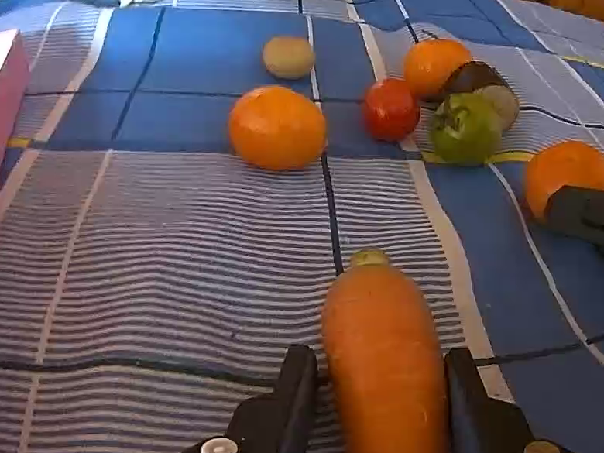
### Would the NumPy slice img[:, :img.shape[1] // 2] include the part of the blue checked cloth at pixel (146, 255)?
yes

### If depth is the z coordinate along the optical axis, pointing away from the lens, is the depth of the long orange carrot higher than that of the green tomato at pixel (464, 128)?
no

### Tapping the halved dark avocado on its left edge sends it which way, away from the centre or toward the centre of the image?
away from the centre

### Pick the item nearer the photo's right edge: the long orange carrot or the halved dark avocado?
the halved dark avocado

